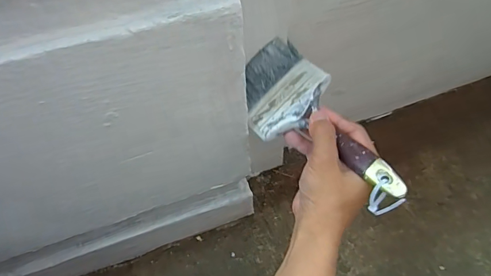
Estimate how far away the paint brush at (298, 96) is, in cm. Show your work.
Opposite edges: (245, 66), (405, 199)
Actual size parallel to the image plane ≈ 21.0 cm
Size in pixels = sqrt((405 - 245)^2 + (199 - 66)^2) = 208 px
Focal length ≈ 360 px
Depth = focal length * actual size / size in pixels = 360 * 21.0 / 208 = 36.3 cm
